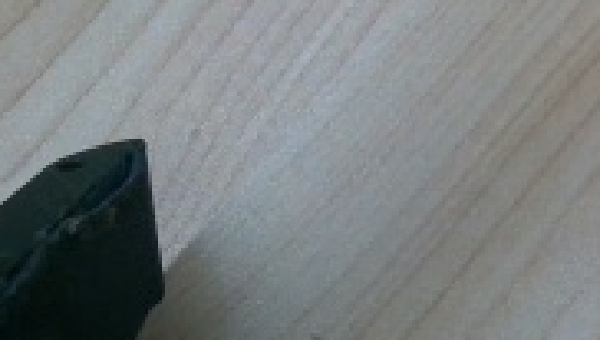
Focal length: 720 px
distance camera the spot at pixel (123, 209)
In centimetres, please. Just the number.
8.6
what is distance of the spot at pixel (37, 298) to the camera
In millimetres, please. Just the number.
70
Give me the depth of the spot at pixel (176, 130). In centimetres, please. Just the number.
11.6
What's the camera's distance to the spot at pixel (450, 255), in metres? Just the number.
0.101
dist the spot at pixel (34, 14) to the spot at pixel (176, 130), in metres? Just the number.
0.035
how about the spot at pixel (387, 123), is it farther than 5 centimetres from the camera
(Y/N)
Y
